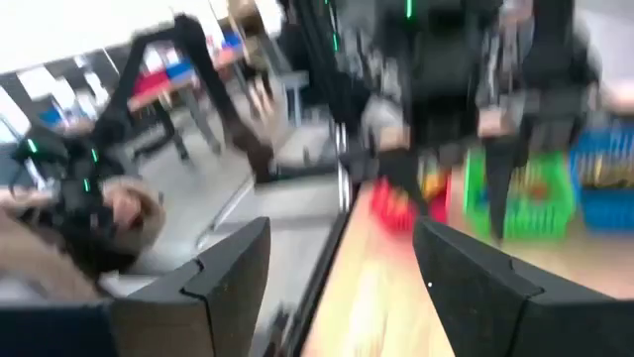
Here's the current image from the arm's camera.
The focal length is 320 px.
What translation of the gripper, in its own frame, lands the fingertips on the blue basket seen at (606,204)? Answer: 30.5 cm to the right; 9.5 cm down; 21.9 cm forward
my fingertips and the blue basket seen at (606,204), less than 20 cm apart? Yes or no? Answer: No
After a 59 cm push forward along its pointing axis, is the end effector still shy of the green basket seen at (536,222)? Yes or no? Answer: No
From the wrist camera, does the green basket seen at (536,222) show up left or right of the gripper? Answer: Right
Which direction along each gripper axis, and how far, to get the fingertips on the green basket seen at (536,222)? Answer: 24.8 cm to the right; 12.7 cm down; 23.7 cm forward
